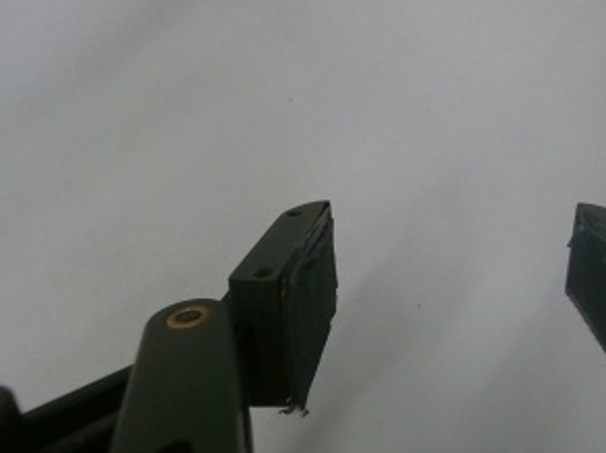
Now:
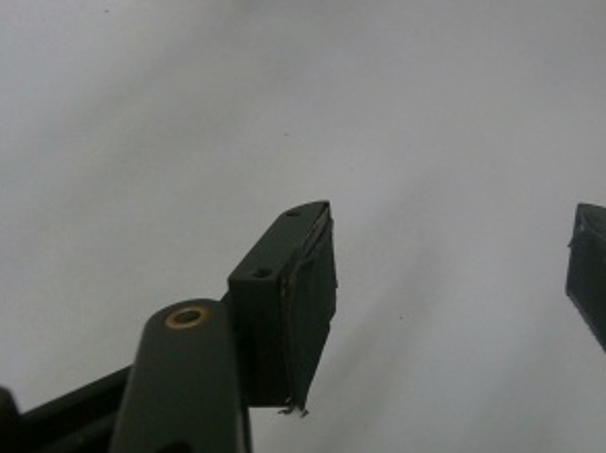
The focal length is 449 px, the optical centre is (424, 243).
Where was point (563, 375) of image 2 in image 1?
[600, 371]
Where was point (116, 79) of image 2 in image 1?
[97, 39]
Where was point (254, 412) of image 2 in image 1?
[255, 412]
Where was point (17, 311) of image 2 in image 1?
out of view
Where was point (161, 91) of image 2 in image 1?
[148, 53]
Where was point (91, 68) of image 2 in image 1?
[69, 28]
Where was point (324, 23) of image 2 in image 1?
out of view
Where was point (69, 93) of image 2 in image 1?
[45, 57]
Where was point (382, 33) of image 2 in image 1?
out of view
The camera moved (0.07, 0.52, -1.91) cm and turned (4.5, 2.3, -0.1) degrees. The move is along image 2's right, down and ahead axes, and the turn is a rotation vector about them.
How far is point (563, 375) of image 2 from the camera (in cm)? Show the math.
Match in image 1: (600, 371)
Lens distortion: small
Corrected for the turn = (600, 371) rotated by (-4.5, -2.3, 0.1) degrees = (583, 408)
Shift in y = 408 − 375 = 33 px
Pixels from centre = 408 − 243 = 165 px
Depth = (focal length × move down − pixels from centre × move ahead) ÷ shift = (449 × 0.52 − 165 × (-1.91)) ÷ 33 = (233.48 − (-315.15)) ÷ 33 = 548.63 ÷ 33 = 16.6 cm
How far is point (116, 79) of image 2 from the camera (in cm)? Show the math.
Match in image 1: (97, 39)
Lens distortion: small
Corrected for the turn = (97, 39) rotated by (-4.5, -2.3, 0.1) degrees = (80, 74)
Shift in x = 80 − 116 = -36 px
Pixels from centre = 80 − 424 = -344 px
Depth = (focal length × move right − pixels from centre × move ahead) ÷ shift = (449 × 0.07 − (-344) × (-1.91)) ÷ (-36) = (31.43 − 657.04) ÷ (-36) = -625.61 ÷ (-36) = 17.4 cm
